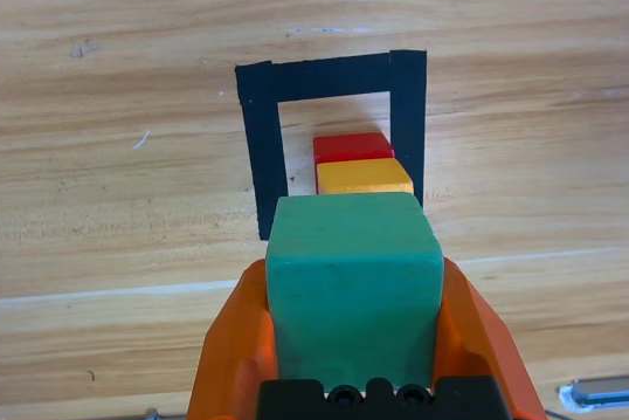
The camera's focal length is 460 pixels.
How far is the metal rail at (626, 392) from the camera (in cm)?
33.7
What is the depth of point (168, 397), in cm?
34.5
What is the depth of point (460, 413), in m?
0.071
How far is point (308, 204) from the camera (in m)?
0.126
